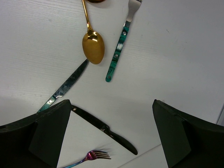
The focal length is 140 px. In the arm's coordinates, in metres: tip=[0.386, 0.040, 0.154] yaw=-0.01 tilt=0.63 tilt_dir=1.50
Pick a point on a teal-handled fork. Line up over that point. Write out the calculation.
Teal-handled fork: at (117, 56)
Where the gripper would land: (108, 78)
Offset right in the image ≈ 0.018 m
Offset up in the image ≈ 0.045 m
Image right, in the arm's axes = (cos(yaw), sin(yaw)) = (cos(-0.01), sin(-0.01)) = (1.000, -0.010)
Image up, in the arm's axes = (-sin(yaw), cos(yaw)) = (0.010, 1.000)
Move = offset right · image right + offset up · image up = 0.018 · (1.000, -0.010) + 0.045 · (0.010, 1.000) = (0.018, 0.045) m
Goal = tip + move = (0.386, 0.040) + (0.018, 0.045) = (0.404, 0.085) m
Length of the move = √(0.018² + 0.045²) = 0.048 m
Already lined up (within 0.02 m)? 0.048 ≥ 0.02, so no
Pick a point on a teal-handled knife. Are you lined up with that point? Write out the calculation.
Teal-handled knife: at (65, 87)
Where the gripper would land: (108, 78)
Offset right in the image ≈ -0.094 m
Offset up in the image ≈ -0.020 m
Image right, in the arm's axes = (cos(yaw), sin(yaw)) = (cos(-0.01), sin(-0.01)) = (1.000, -0.010)
Image up, in the arm's axes = (-sin(yaw), cos(yaw)) = (0.010, 1.000)
Move = offset right · image right + offset up · image up = -0.094 · (1.000, -0.010) + (-0.020) · (0.010, 1.000) = (-0.094, -0.019) m
Goal = tip + move = (0.386, 0.040) + (-0.094, -0.019) = (0.292, 0.021) m
Length of the move = √((-0.094)² + (-0.019)²) = 0.096 m
Lined up (within 0.02 m)? 0.096 ≥ 0.02, so no
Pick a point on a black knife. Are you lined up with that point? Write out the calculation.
Black knife: at (105, 129)
Where the gripper would land: (108, 78)
Offset right in the image ≈ -0.010 m
Offset up in the image ≈ -0.123 m
Image right, in the arm's axes = (cos(yaw), sin(yaw)) = (cos(-0.01), sin(-0.01)) = (1.000, -0.010)
Image up, in the arm's axes = (-sin(yaw), cos(yaw)) = (0.010, 1.000)
Move = offset right · image right + offset up · image up = -0.010 · (1.000, -0.010) + (-0.123) · (0.010, 1.000) = (-0.011, -0.123) m
Goal = tip + move = (0.386, 0.040) + (-0.011, -0.123) = (0.375, -0.083) m
Length of the move = √((-0.011)² + (-0.123)²) = 0.123 m
Lined up (within 0.02 m)? 0.123 ≥ 0.02, so no
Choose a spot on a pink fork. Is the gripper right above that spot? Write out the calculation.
Pink fork: at (90, 155)
Where the gripper would land: (108, 78)
Offset right in the image ≈ -0.048 m
Offset up in the image ≈ -0.195 m
Image right, in the arm's axes = (cos(yaw), sin(yaw)) = (cos(-0.01), sin(-0.01)) = (1.000, -0.010)
Image up, in the arm's axes = (-sin(yaw), cos(yaw)) = (0.010, 1.000)
Move = offset right · image right + offset up · image up = -0.048 · (1.000, -0.010) + (-0.195) · (0.010, 1.000) = (-0.050, -0.195) m
Goal = tip + move = (0.386, 0.040) + (-0.050, -0.195) = (0.336, -0.155) m
Length of the move = √((-0.050)² + (-0.195)²) = 0.201 m
Lined up (within 0.02 m)? 0.201 ≥ 0.02, so no
